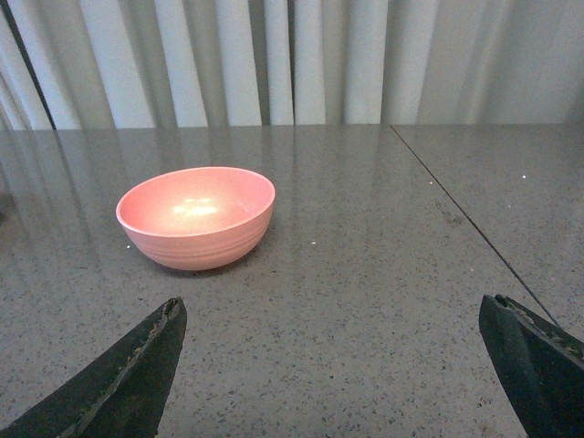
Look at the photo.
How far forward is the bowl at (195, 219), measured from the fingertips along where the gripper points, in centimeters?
Projected onto the approach axis, the distance from the fingertips to the bowl at (195, 219) comes to 24.9 cm.

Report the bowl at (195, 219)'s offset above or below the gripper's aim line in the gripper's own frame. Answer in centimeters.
The TCP, moving up or down in the gripper frame to center on the bowl at (195, 219), needs to go 11.4 cm down.

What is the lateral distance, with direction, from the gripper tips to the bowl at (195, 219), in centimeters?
Taken left-right from the claw, the bowl at (195, 219) is located 10.8 cm left.

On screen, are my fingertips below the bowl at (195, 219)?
Yes.

